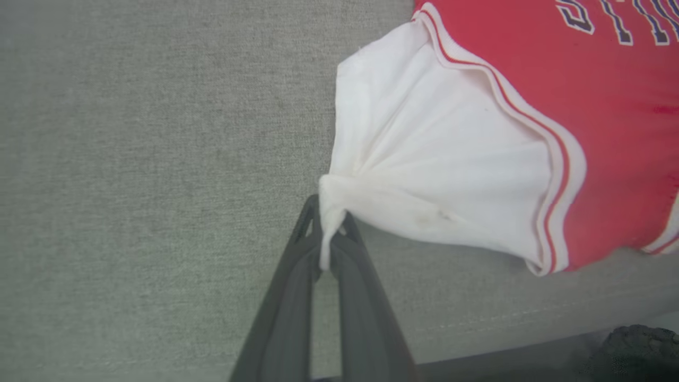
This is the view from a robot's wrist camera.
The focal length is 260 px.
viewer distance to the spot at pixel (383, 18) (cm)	15
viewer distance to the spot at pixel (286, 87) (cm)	14
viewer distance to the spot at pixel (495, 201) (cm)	12
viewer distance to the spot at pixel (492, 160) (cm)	12
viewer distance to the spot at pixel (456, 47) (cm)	14
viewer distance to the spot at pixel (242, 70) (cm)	14
